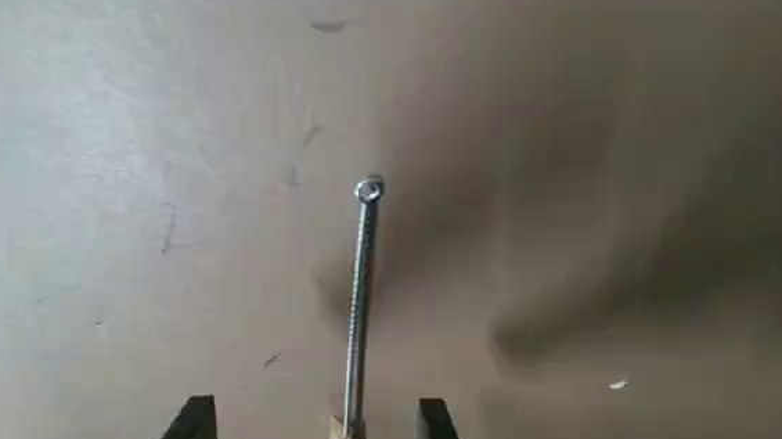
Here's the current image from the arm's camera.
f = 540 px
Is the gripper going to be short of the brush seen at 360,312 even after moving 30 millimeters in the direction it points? No.
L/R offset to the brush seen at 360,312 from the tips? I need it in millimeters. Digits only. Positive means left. -12
